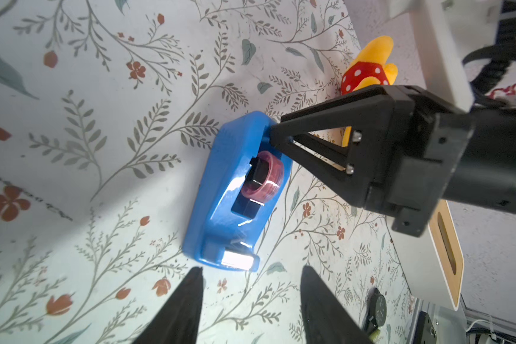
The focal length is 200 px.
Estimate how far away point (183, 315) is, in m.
0.068
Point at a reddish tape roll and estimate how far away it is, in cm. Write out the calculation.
Location: (261, 194)
Opposite edges: (255, 200), (275, 156)
Size in pixels = √((275 − 255)² + (200 − 156)²) = 48 px
True size ≈ 3.4 cm
Distance = focal length × true size / size in pixels = 200 × 3.4 / 48 = 14.2 cm
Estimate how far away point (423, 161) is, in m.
0.094
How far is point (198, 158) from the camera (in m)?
0.164
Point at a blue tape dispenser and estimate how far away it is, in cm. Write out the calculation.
Location: (247, 169)
Opposite edges: (202, 177), (276, 202)
Size in pixels = √((276 − 202)² + (202 − 177)²) = 78 px
True size ≈ 6.3 cm
Distance = focal length × true size / size in pixels = 200 × 6.3 / 78 = 16.2 cm
